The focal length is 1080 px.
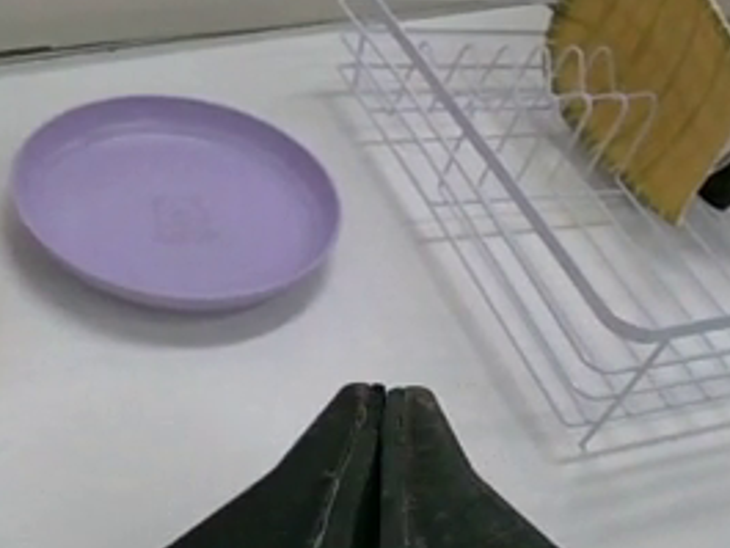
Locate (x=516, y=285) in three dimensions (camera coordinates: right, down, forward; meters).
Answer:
(0.100, 0.007, 0.706)

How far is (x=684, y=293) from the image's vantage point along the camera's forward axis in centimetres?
74.3

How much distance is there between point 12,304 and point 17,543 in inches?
6.05

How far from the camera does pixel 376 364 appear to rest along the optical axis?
2.039ft

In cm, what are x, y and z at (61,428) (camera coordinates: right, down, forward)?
(-14.9, 7.6, 53.9)

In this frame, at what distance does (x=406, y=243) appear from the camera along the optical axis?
713mm

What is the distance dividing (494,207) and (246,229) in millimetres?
187

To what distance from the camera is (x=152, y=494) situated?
521 mm

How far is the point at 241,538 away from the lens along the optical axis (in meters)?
0.09

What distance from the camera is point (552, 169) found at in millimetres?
824

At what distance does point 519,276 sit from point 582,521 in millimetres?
195

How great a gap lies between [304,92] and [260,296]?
9.98 inches

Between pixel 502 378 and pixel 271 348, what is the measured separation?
13.8cm

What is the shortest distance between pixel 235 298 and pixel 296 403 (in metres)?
0.07

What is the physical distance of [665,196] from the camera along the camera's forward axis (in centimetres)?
74.7

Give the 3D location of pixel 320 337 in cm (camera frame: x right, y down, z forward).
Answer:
(-2.5, 3.7, 62.7)

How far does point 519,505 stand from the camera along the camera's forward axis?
56.7 centimetres

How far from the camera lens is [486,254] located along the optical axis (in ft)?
2.37
